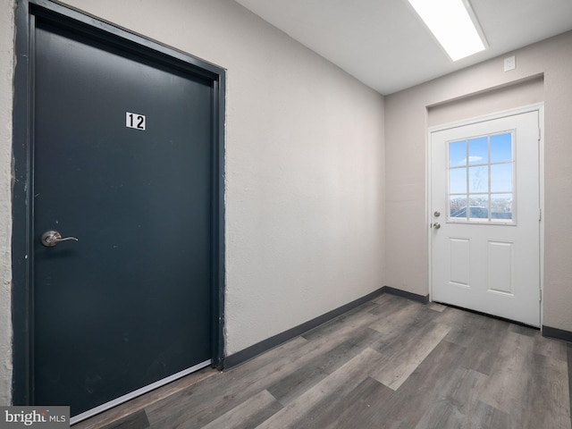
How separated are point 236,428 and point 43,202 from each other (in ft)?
4.96

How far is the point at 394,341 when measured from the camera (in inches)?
82.7

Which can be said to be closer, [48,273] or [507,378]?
[48,273]

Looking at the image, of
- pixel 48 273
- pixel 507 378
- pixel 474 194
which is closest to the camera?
pixel 48 273

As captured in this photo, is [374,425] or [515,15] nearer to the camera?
[374,425]

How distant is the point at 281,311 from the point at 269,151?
1.36 meters

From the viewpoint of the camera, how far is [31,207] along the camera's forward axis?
1.14m

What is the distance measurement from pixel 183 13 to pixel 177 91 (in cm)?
47

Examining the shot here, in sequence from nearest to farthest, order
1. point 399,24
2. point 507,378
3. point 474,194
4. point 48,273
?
1. point 48,273
2. point 507,378
3. point 399,24
4. point 474,194

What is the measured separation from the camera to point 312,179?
7.68ft

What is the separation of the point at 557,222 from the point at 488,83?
150 cm

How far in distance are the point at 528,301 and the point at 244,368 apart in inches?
108

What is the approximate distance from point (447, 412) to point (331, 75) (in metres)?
2.88

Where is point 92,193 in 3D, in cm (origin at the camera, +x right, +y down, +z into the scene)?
(-106, -12, 132)

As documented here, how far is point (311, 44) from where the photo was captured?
2240 mm

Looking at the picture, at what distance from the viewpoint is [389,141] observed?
331cm

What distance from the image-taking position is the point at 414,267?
3.04 m

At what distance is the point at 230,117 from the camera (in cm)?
174

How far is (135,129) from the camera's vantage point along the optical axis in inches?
57.1

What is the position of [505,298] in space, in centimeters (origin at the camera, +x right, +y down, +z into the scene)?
(226, 86, 247)

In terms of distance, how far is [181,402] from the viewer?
4.68 ft

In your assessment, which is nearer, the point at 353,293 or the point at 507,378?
the point at 507,378

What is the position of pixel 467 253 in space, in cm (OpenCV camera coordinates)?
(206, 44, 272)
